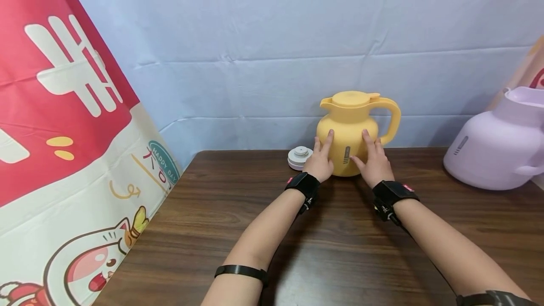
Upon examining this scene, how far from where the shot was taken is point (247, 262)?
307 mm

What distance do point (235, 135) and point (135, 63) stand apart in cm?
37.1

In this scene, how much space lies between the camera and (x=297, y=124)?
67.4cm

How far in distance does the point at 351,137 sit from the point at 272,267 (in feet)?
1.252

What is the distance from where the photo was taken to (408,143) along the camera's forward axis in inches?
26.57

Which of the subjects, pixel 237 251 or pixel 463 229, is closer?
pixel 237 251

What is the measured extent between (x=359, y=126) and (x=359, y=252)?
0.316 meters

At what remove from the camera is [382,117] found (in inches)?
24.07

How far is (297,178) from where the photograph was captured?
0.445 meters

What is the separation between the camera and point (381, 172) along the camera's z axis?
443mm

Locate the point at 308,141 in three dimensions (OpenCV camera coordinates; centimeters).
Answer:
(14.6, -4.5, 70.5)

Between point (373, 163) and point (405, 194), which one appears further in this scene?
point (373, 163)

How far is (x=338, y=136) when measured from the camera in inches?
20.42

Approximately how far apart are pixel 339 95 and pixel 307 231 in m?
0.382

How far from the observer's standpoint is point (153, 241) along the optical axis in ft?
1.751

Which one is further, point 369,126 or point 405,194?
point 369,126

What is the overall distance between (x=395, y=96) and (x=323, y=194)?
1.197 ft

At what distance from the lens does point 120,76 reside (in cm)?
52.1

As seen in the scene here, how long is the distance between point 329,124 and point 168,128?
55.0 centimetres

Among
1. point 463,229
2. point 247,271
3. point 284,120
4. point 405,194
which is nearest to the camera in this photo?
point 247,271

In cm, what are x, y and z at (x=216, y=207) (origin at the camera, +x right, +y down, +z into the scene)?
(-14.7, 17.8, 59.4)

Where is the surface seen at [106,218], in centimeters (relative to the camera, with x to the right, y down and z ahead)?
(-37.0, 16.8, 46.7)

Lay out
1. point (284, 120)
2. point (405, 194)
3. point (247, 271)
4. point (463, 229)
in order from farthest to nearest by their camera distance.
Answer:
point (284, 120) → point (463, 229) → point (405, 194) → point (247, 271)
